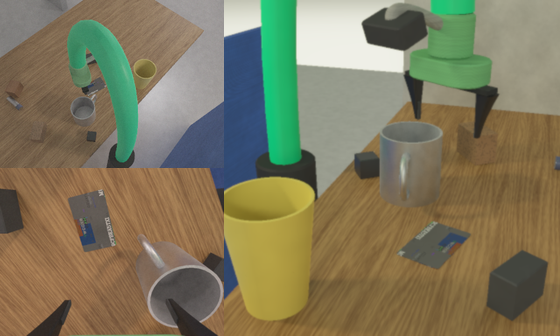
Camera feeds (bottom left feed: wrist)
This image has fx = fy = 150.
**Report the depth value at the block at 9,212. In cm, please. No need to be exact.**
Estimated at 20 centimeters.

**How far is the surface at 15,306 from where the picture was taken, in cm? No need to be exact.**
I'd say 28 centimeters.

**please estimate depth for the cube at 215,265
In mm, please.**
The cube at 215,265 sits about 225 millimeters away.

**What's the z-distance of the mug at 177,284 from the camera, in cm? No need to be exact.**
Around 25 centimeters.

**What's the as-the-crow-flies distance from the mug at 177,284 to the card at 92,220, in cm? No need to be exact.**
roughly 17 centimeters

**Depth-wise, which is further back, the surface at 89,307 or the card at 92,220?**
The surface at 89,307 is farther.

